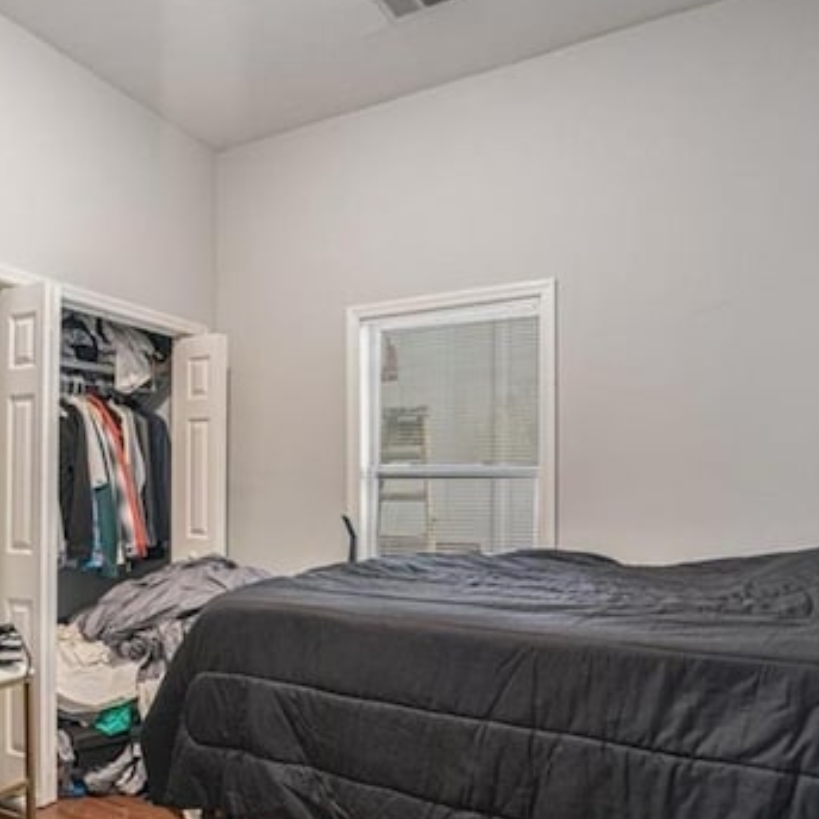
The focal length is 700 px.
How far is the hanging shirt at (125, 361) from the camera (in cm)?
354.7
